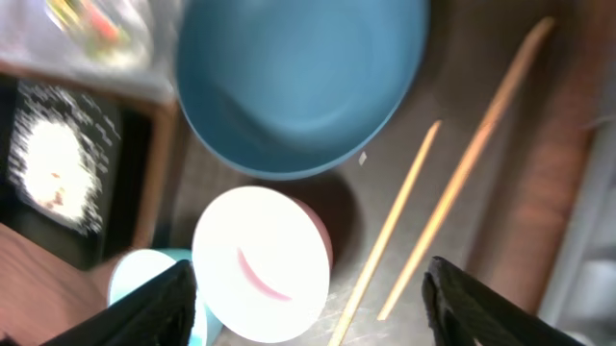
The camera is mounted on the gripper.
Prompt: Is the robot's tool lined up with the light blue bowl seen at [295, 68], allowing 2 centimeters of error?
Response: no

Prompt: Measured only along the gripper's pointing direction, how far away from the fingertips is the light blue bowl seen at [295, 68] (cm)?
Response: approx. 21.7 centimeters

